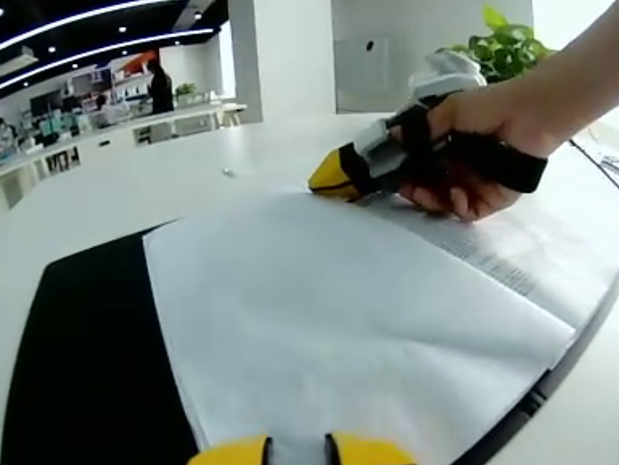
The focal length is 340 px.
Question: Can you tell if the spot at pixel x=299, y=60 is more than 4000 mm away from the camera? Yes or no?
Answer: no

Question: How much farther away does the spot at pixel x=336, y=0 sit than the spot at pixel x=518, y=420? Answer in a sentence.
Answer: The spot at pixel x=336, y=0 sits deeper in the scene than the spot at pixel x=518, y=420, by 3184 mm.

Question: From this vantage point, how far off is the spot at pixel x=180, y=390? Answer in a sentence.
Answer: From where the picture was taken, the spot at pixel x=180, y=390 is about 136 mm away.

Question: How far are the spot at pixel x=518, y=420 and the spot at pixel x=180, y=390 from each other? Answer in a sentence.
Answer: A straight line from the spot at pixel x=518, y=420 to the spot at pixel x=180, y=390 would be 155 mm long.

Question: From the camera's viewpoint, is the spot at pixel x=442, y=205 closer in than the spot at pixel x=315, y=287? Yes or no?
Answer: no

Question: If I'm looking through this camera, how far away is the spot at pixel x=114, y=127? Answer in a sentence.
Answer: The photo places the spot at pixel x=114, y=127 at a depth of 2203 mm.

